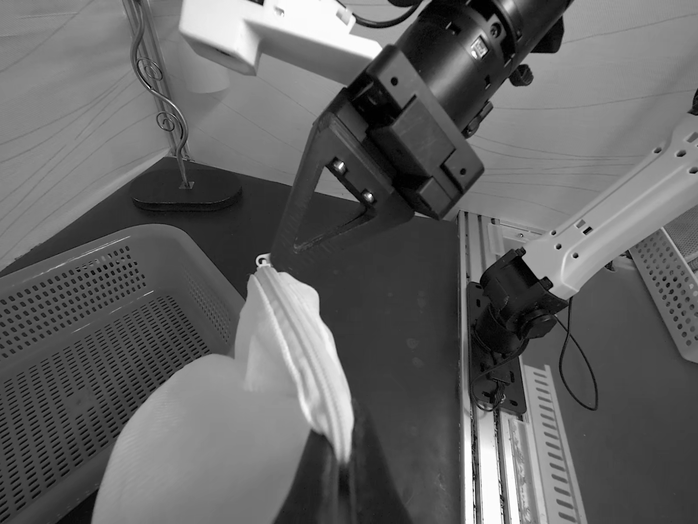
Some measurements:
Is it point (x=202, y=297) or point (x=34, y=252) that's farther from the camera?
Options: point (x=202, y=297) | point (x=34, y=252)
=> point (x=34, y=252)
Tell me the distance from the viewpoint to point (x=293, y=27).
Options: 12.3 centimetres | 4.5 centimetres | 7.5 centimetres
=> 12.3 centimetres
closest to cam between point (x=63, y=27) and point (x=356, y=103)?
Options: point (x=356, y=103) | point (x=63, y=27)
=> point (x=356, y=103)
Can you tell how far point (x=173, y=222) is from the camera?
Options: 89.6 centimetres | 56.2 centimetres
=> 56.2 centimetres
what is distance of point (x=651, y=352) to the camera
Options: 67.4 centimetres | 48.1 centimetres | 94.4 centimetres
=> 48.1 centimetres
